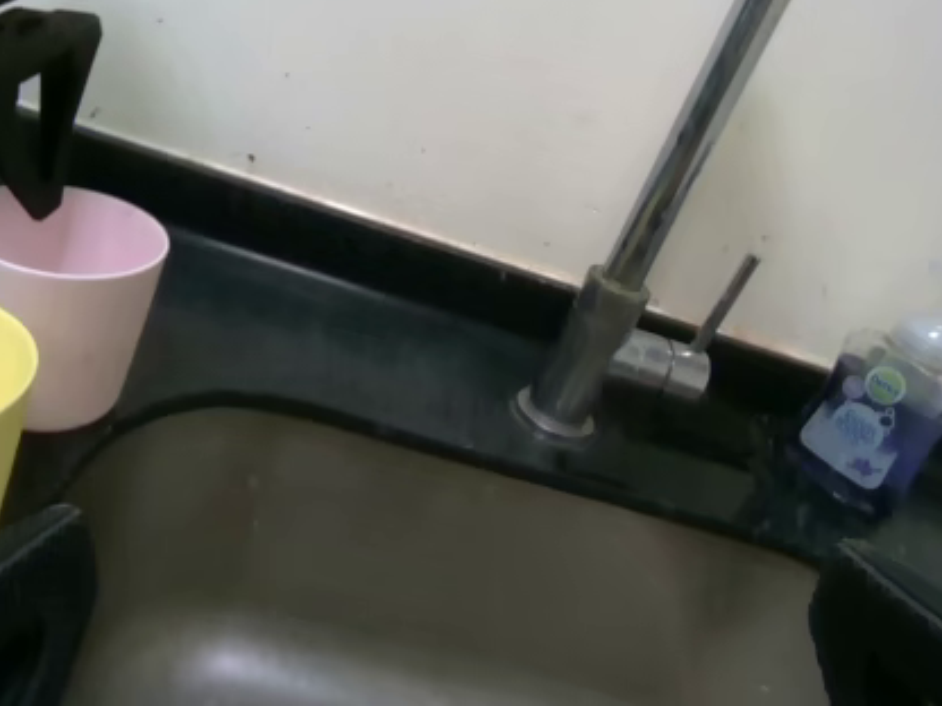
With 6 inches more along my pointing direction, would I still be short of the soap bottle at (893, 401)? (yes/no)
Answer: Yes.
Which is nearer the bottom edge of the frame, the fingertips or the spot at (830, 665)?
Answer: The spot at (830, 665).
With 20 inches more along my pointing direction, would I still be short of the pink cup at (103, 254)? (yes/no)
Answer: No.
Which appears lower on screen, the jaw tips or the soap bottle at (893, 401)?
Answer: The jaw tips.
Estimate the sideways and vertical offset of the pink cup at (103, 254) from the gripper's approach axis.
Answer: Left: 16.2 centimeters and down: 6.1 centimeters.
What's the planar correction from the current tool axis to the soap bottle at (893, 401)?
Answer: Right: 25.4 centimeters and down: 18.1 centimeters.
